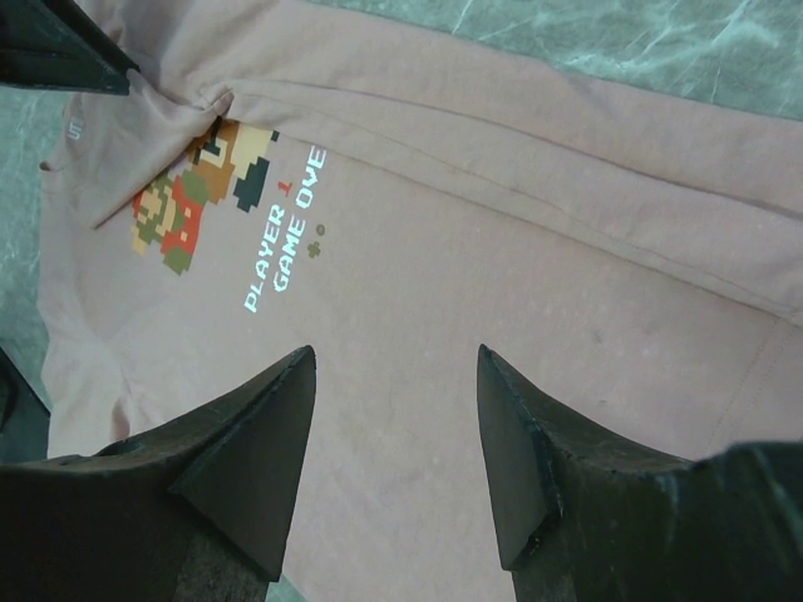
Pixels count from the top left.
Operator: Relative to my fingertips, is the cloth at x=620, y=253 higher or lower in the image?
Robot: higher
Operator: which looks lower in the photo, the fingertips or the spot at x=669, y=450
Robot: the spot at x=669, y=450
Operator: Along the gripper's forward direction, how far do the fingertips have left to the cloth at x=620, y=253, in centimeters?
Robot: around 7.7 centimeters
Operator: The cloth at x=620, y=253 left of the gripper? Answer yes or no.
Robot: no
